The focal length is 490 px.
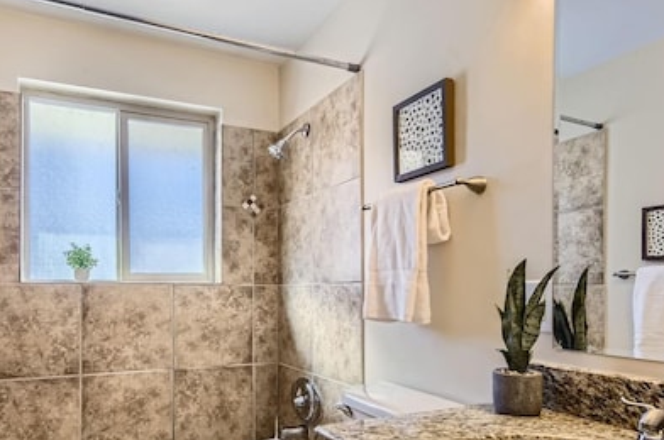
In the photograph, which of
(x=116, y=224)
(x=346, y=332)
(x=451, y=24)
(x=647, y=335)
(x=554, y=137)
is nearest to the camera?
(x=647, y=335)

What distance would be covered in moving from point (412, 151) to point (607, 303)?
83cm

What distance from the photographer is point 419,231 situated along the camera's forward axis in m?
1.54

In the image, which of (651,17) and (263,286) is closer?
(651,17)

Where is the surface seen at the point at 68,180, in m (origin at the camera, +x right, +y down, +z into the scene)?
(-1.33, -0.19, 2.39)

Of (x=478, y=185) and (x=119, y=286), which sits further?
(x=119, y=286)

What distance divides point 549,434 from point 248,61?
7.78 feet

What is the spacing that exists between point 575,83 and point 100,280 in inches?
84.5

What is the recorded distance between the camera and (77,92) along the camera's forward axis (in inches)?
94.7

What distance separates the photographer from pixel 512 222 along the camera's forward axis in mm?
1384

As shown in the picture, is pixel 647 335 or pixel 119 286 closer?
pixel 647 335

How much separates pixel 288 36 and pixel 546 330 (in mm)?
1959

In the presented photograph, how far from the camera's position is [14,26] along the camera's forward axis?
2.23 meters

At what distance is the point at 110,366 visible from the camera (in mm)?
2208

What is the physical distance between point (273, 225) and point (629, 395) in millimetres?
1963

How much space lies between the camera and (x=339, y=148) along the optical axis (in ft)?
7.24

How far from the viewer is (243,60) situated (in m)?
2.73

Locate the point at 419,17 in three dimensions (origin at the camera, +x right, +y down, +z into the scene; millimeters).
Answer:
(292, -686, 1799)

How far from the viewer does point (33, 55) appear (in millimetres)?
2259

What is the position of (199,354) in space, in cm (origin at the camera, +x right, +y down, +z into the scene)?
(-69, 70, 241)

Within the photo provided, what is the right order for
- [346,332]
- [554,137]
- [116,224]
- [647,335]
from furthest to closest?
[116,224] > [346,332] > [554,137] > [647,335]

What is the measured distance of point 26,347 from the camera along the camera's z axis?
2.05m

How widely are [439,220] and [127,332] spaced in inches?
63.0
